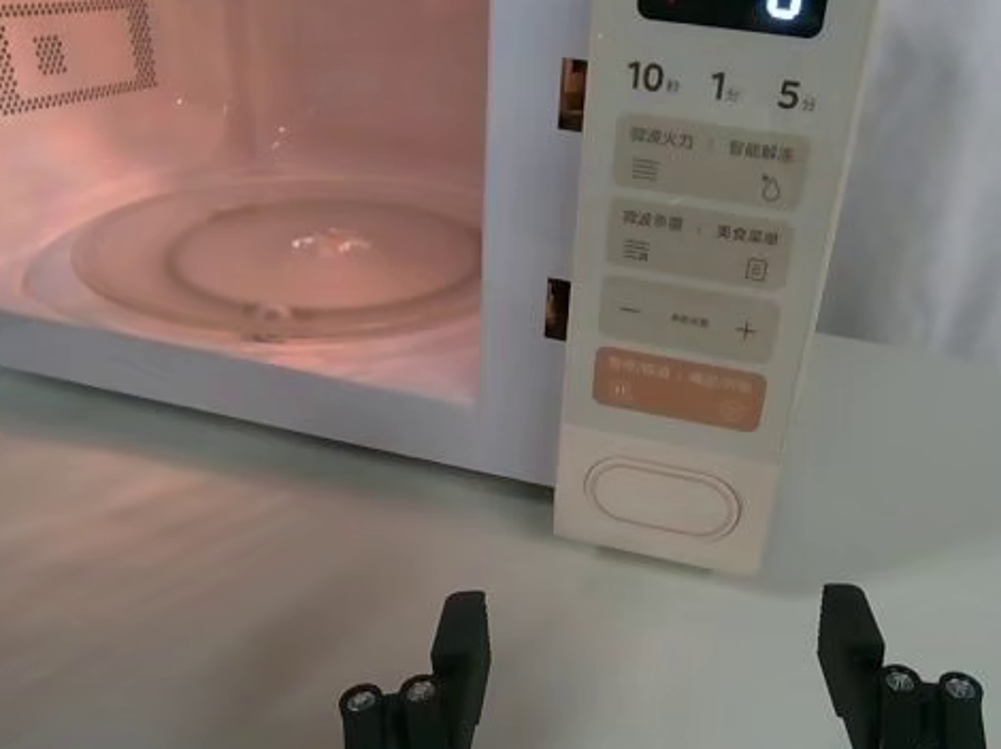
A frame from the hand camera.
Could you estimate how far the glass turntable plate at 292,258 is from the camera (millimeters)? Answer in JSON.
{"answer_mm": 456}
